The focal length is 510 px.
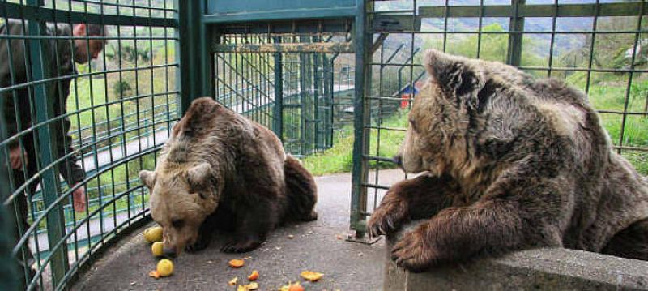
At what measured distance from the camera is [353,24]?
13.9 ft

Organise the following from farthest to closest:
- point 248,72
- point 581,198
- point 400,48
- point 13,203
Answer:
point 248,72, point 400,48, point 13,203, point 581,198

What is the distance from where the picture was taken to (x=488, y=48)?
841cm

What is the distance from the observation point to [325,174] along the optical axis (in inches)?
320

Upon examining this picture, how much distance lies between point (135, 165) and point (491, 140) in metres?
12.7

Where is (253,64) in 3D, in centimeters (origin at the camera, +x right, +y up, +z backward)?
(-115, 132, -830)

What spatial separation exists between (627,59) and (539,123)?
5.80m

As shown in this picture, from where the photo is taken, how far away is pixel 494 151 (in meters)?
2.58

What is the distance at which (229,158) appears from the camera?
4316 millimetres

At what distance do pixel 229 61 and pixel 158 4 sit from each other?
1.01 metres

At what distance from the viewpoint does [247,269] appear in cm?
399

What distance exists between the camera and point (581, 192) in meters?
2.60

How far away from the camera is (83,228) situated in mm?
9586

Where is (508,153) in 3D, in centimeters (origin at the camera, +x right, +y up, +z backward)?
(92, -4, -254)

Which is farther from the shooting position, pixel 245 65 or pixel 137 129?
pixel 245 65

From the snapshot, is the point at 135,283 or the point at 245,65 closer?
the point at 135,283

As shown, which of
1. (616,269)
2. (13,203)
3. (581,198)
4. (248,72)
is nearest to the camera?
(616,269)

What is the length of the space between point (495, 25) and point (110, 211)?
26.4ft

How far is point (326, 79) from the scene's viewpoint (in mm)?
9977

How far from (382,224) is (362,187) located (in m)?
1.55

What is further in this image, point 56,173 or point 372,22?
point 372,22

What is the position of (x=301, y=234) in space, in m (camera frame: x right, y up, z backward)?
(-0.21, -0.83, -4.75)

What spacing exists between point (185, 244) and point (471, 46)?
6669 millimetres
